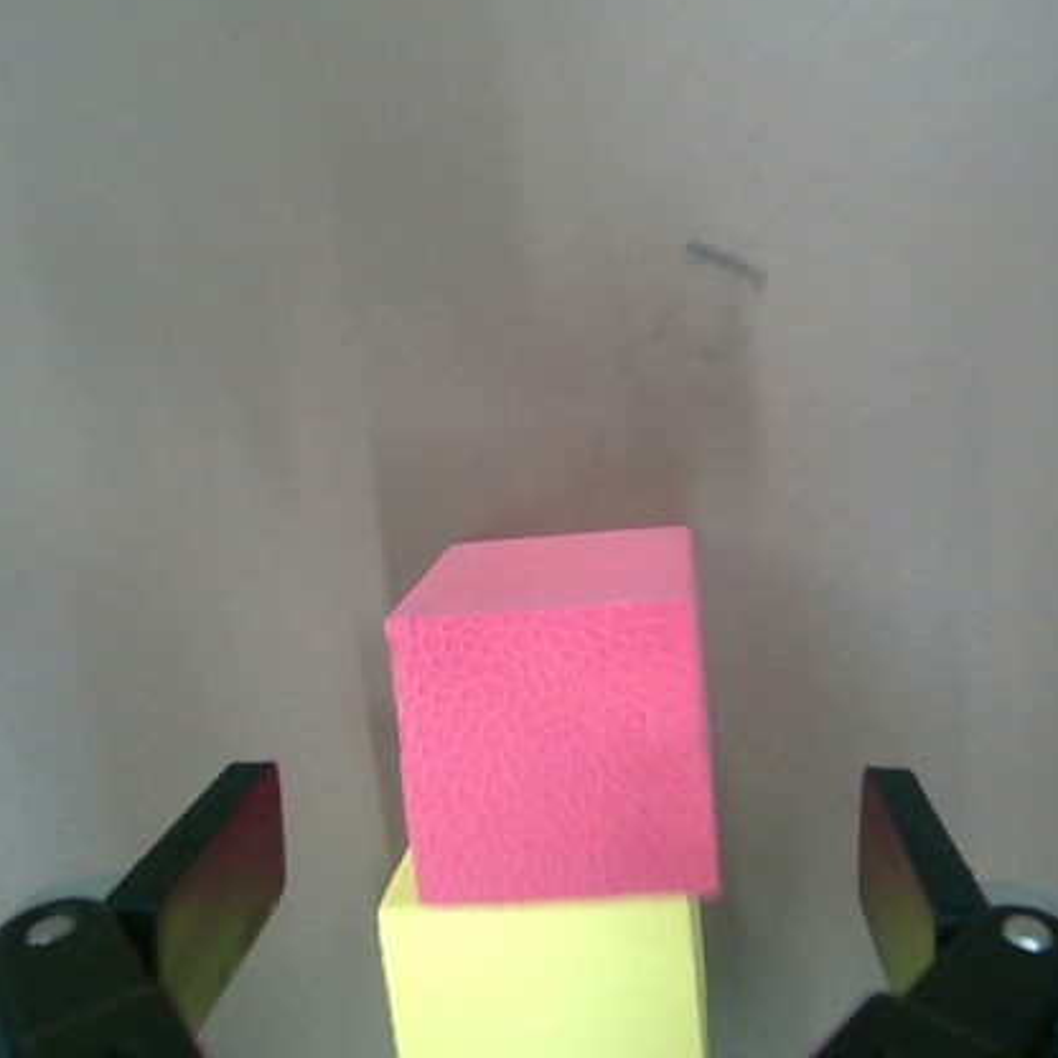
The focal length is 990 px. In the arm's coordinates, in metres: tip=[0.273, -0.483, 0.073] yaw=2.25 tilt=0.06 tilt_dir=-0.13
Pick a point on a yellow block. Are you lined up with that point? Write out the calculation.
Yellow block: at (545, 982)
Where the gripper would land: (582, 781)
Offset right in the image ~ -0.009 m
Offset up in the image ~ -0.043 m
Image right, in the arm's axes = (cos(yaw), sin(yaw)) = (cos(2.25), sin(2.25)) = (-0.628, 0.778)
Image up, in the arm's axes = (-sin(yaw), cos(yaw)) = (-0.778, -0.628)
Move = offset right * image right + offset up * image up = -0.009 * (-0.628, 0.778) + (-0.043) * (-0.778, -0.628) = (0.039, 0.020) m
New position = tip + move = (0.273, -0.483) + (0.039, 0.020) = (0.312, -0.463) m
Length of the move = sqrt(0.039**2 + 0.020**2) = 0.044 m
Lined up (within 0.02 m)? 0.044 >= 0.02, so no
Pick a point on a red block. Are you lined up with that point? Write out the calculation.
Red block: at (555, 710)
Where the gripper would land: (582, 781)
Offset right in the image ~ -0.004 m
Offset up in the image ~ 0.014 m
Image right, in the arm's axes = (cos(yaw), sin(yaw)) = (cos(2.25), sin(2.25)) = (-0.628, 0.778)
Image up, in the arm's axes = (-sin(yaw), cos(yaw)) = (-0.778, -0.628)
Move = offset right * image right + offset up * image up = -0.004 * (-0.628, 0.778) + 0.014 * (-0.778, -0.628) = (-0.008, -0.012) m
New position = tip + move = (0.273, -0.483) + (-0.008, -0.012) = (0.265, -0.495) m
Length of the move = sqrt((-0.008)**2 + (-0.012)**2) = 0.014 m
Lined up (within 0.02 m)? 0.014 < 0.02, so yes
